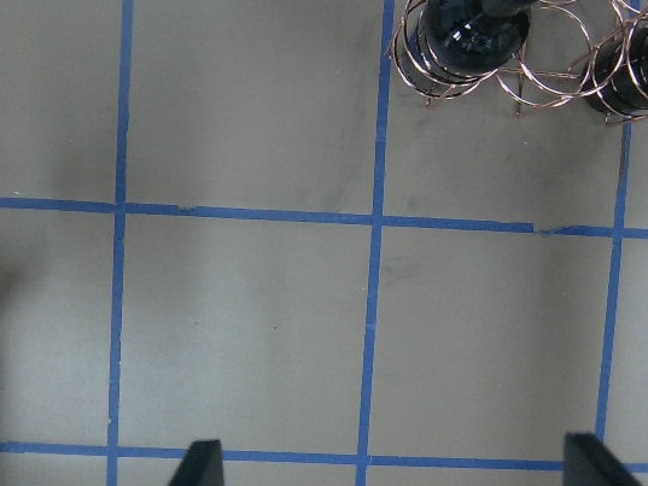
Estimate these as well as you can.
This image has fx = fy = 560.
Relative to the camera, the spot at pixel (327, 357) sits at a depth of 0.546 metres.
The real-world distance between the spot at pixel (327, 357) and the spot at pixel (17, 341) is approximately 0.298 metres.
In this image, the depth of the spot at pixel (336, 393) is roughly 0.549 metres.
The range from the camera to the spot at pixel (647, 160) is 0.526 metres.
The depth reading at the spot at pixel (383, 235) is 0.536 metres.
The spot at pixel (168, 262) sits 0.541 metres from the camera.
